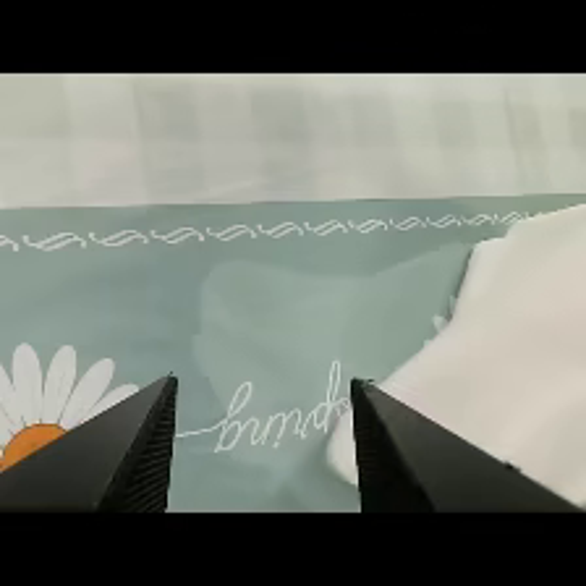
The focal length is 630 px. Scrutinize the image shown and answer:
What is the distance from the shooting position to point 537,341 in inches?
18.67

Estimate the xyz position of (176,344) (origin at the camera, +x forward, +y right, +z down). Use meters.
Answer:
(0.354, -0.054, 0.023)

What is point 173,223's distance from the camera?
14.38 inches

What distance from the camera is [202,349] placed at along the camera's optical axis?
1.184 feet

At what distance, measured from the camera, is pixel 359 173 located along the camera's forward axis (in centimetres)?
43.4

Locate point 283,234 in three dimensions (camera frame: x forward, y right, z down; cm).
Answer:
(39.9, 0.7, -4.4)

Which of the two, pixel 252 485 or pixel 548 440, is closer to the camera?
pixel 252 485

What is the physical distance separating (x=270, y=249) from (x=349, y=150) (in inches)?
3.90

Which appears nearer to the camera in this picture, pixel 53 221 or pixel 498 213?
pixel 53 221

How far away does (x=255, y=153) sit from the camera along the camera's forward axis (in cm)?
39.9

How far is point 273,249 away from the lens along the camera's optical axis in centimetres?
39.3

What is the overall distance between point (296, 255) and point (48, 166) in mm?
156

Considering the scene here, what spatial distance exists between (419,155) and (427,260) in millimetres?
79

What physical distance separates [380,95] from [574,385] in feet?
0.860

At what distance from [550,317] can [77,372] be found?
13.84 inches

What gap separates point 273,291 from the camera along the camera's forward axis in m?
0.388

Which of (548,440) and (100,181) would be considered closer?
(100,181)

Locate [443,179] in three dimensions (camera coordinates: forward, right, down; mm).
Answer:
(470, 127, -93)

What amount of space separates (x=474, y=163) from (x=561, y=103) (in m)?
0.130

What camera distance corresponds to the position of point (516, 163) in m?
0.509

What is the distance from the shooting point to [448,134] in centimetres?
48.0
